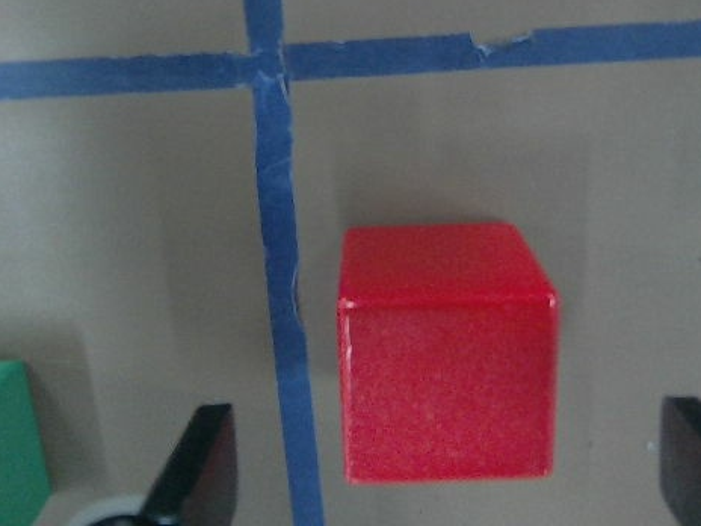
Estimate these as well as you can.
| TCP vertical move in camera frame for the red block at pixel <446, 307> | Up. |
